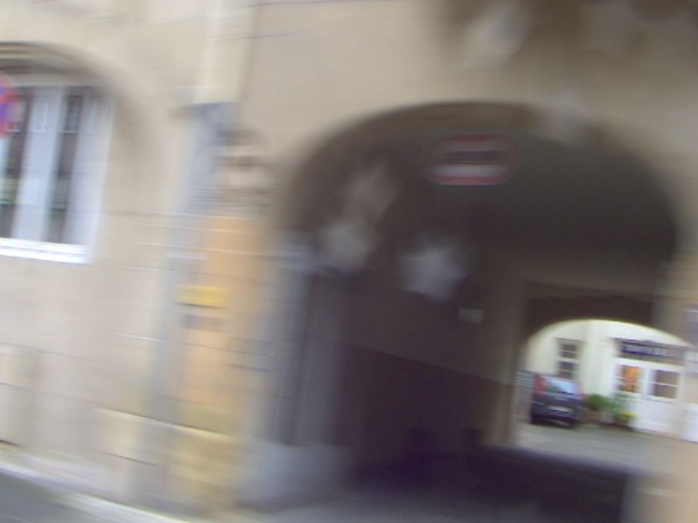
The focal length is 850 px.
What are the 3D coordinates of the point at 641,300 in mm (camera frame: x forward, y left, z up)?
(17459, -5767, -790)

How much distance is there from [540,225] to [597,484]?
12.9ft

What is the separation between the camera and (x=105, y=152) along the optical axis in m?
7.52

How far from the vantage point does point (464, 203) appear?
11.7m

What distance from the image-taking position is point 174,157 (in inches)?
272

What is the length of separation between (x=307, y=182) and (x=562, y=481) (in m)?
7.61

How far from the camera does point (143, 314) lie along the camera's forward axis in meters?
6.74

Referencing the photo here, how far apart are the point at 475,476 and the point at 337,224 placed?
4341 millimetres

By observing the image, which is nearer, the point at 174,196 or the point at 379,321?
the point at 174,196

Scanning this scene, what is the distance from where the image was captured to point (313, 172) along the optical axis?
7.03m

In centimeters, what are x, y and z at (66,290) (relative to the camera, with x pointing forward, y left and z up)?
(748, 256, -25)

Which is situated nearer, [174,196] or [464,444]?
[174,196]

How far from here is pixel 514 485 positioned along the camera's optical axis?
1114 cm

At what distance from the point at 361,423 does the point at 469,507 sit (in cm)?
197

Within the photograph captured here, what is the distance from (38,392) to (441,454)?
25.2ft

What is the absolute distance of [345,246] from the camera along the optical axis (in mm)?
9332

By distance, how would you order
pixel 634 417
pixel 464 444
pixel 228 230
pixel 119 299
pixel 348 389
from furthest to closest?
pixel 634 417 → pixel 464 444 → pixel 348 389 → pixel 119 299 → pixel 228 230

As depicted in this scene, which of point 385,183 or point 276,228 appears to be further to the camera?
point 385,183

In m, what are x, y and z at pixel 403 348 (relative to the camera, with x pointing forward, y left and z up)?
(11.39, -0.72, -1.13)

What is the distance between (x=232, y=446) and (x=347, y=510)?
1555 millimetres

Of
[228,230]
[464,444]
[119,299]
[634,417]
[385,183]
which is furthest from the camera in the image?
[634,417]

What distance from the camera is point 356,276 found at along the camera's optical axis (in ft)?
27.3

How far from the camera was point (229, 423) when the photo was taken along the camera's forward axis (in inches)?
253
